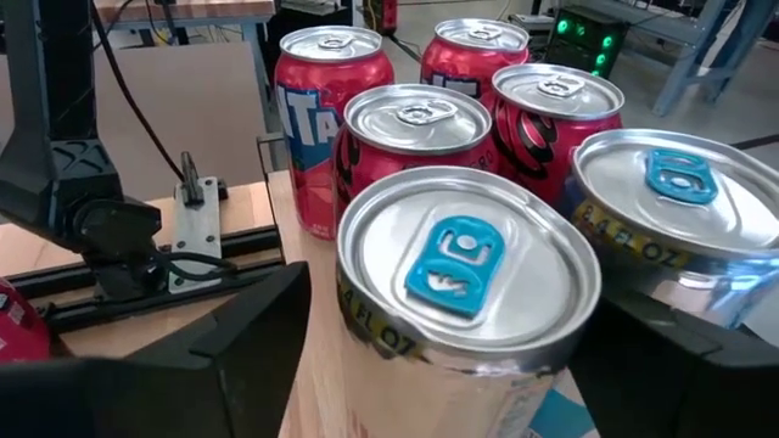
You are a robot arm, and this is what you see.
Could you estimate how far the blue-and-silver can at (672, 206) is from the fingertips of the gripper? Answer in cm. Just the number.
6.3
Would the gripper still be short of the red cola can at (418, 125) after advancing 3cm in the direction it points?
Yes.
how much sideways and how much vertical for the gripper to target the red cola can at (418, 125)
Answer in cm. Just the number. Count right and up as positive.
[+0.0, +3.8]
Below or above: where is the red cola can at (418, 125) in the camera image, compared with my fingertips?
Above.
